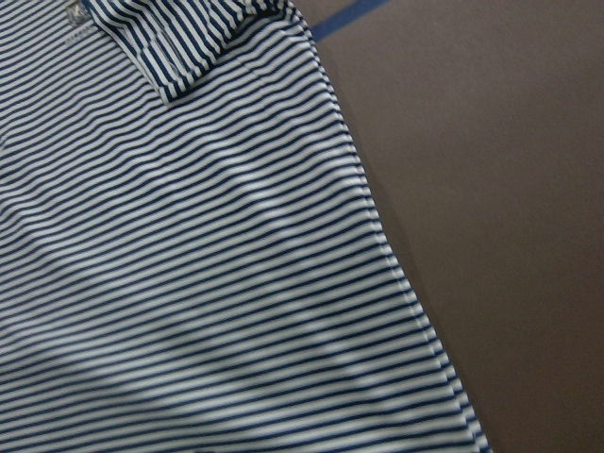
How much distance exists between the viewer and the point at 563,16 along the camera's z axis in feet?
0.658

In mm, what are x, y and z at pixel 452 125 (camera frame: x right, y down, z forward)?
(72, -48, 211)

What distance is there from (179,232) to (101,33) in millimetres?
155

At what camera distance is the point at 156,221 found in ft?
0.854

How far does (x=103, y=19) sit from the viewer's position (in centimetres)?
28.4

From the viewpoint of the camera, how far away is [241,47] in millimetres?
256

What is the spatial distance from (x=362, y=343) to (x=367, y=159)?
9.1 centimetres

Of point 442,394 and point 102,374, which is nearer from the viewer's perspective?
point 442,394

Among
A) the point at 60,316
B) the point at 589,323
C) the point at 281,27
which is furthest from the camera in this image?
the point at 60,316

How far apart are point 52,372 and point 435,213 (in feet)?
0.807

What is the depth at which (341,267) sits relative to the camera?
21.9 centimetres

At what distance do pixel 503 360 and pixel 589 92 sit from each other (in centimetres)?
12.5

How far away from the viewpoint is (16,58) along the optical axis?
12.56 inches

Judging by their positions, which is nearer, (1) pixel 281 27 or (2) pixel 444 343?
(2) pixel 444 343

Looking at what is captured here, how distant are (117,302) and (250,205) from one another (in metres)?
0.104

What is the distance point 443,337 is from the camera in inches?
7.99

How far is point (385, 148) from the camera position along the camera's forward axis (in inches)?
8.70

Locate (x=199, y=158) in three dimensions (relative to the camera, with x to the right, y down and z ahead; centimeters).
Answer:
(-6.1, -3.9, 25.5)

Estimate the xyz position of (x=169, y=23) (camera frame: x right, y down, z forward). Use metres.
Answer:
(-0.083, -0.125, 0.271)

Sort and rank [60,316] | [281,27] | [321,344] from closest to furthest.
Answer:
[321,344] → [281,27] → [60,316]

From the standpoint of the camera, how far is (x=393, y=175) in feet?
0.716

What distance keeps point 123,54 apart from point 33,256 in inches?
5.76

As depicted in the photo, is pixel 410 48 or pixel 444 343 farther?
pixel 410 48
